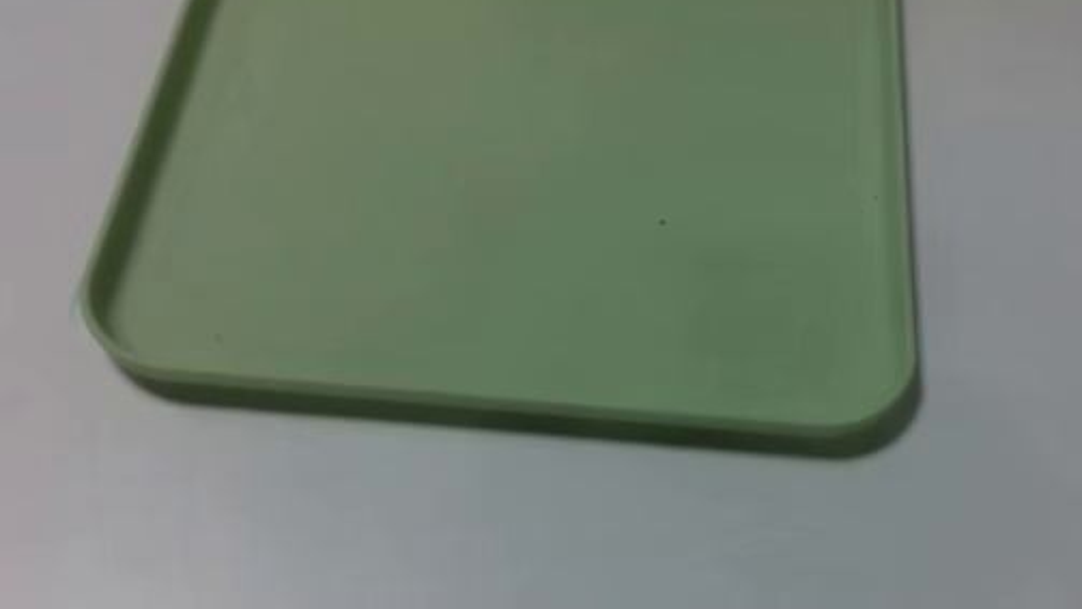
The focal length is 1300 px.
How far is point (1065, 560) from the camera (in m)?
0.38
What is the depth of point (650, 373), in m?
0.40
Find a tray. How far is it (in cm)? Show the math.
Location: (551, 166)
Edges: (123, 177), (904, 177)
Span in the image = 904 - 123 = 781 px
Actual span ≈ 25.5 cm
Distance = focal length * actual span / span in the image = 1300 * 25.5 / 781 = 42.4 cm
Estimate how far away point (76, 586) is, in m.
0.36
